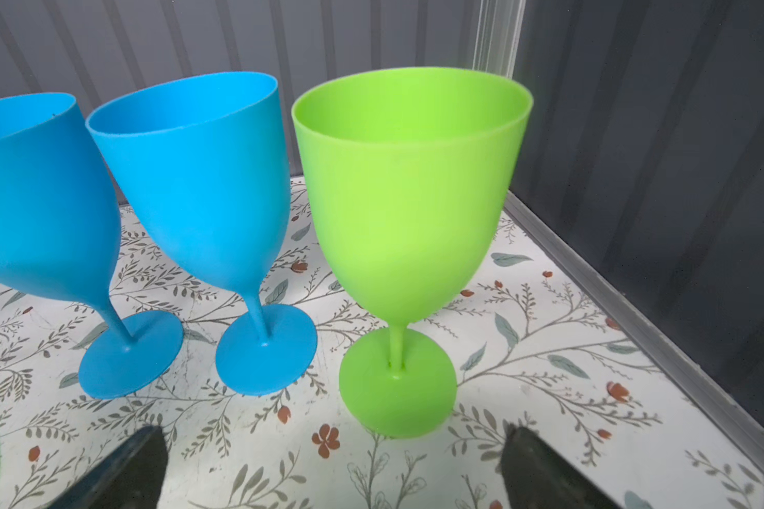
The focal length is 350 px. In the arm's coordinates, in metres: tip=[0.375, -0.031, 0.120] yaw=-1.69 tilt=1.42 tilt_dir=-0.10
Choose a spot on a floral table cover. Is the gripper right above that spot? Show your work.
Floral table cover: at (285, 487)
Spot straight below the gripper: below the picture
Gap right in the picture ≈ -0.032 m
Gap up in the picture ≈ 0.034 m
Picture right, in the arm's axes = (cos(yaw), sin(yaw)) = (cos(-1.69), sin(-1.69)) = (-0.119, -0.993)
Picture up, in the arm's axes = (-sin(yaw), cos(yaw)) = (0.993, -0.119)
Move = gap right × picture right + gap up × picture up = -0.032 × (-0.119, -0.993) + 0.034 × (0.993, -0.119) = (0.038, 0.028) m
Target = tip + move = (0.375, -0.031) + (0.038, 0.028) = (0.413, -0.003) m
Distance to move = √(0.038² + 0.028²) = 0.047 m
Lined up (within 0.02 m)? 0.047 ≥ 0.02, so no
